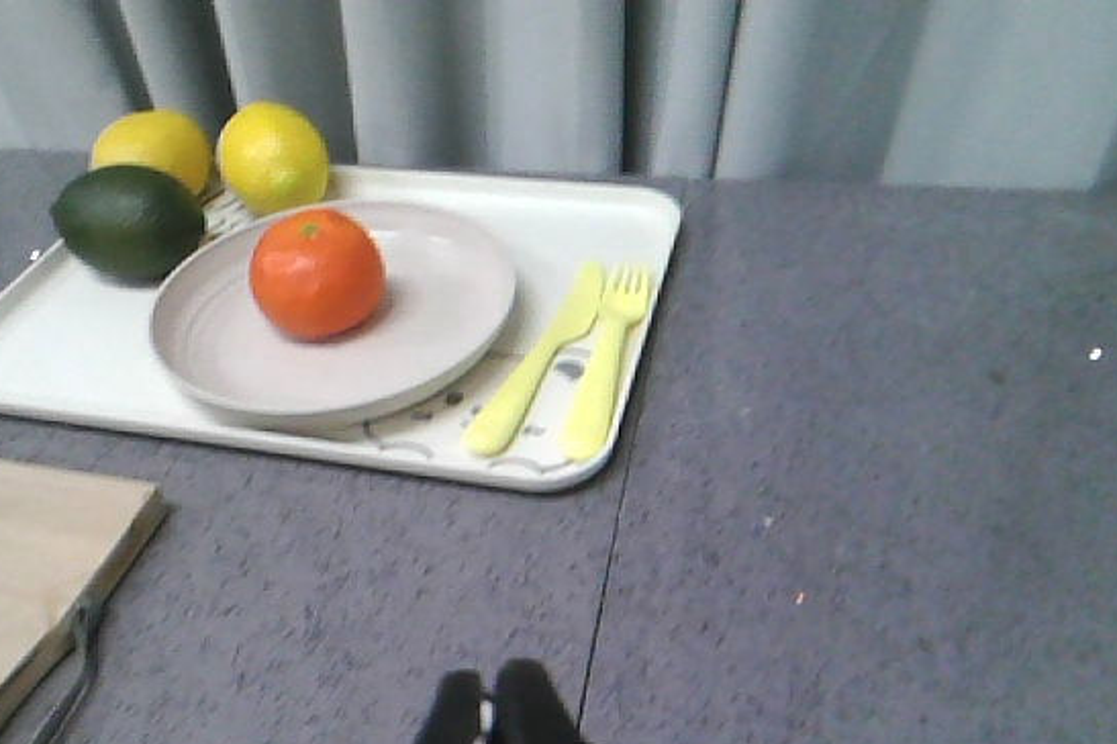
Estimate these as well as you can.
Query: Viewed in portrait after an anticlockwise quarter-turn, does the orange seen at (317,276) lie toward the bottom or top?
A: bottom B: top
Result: A
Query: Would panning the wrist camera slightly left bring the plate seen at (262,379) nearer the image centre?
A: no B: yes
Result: B
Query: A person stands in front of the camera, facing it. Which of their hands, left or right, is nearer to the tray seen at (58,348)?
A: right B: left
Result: A
